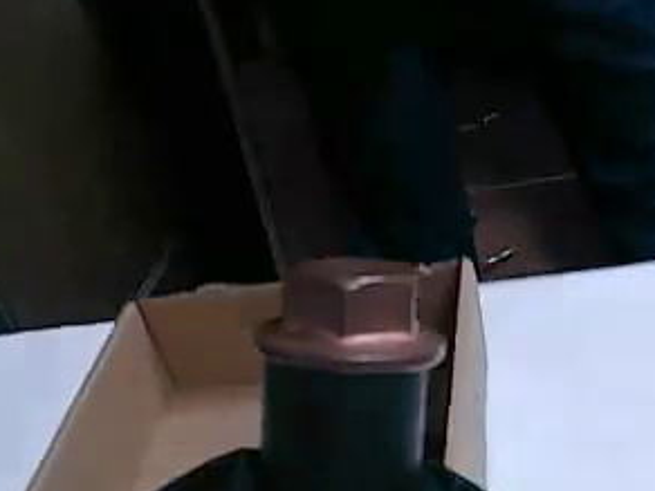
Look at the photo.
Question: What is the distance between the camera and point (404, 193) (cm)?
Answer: The camera is 112.9 centimetres from point (404, 193).

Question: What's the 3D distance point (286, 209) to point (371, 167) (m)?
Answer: Just about 0.281 metres.

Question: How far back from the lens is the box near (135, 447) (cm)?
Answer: Close to 42.0 centimetres.

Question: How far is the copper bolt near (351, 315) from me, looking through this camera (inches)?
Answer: Close to 4.6 inches.

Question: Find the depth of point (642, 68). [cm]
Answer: Estimated at 105.8 centimetres.

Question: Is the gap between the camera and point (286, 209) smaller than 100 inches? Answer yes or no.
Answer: yes

